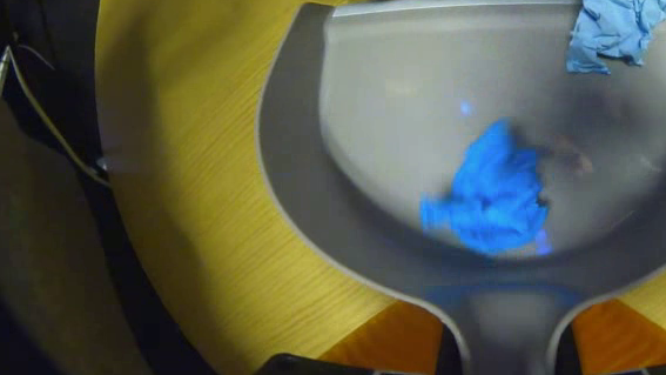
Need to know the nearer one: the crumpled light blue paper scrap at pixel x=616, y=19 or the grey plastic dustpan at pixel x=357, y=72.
The crumpled light blue paper scrap
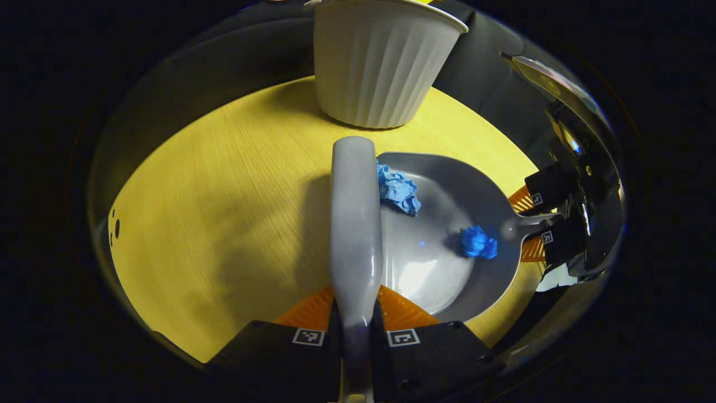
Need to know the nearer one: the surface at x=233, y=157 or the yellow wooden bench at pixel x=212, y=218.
The yellow wooden bench at pixel x=212, y=218
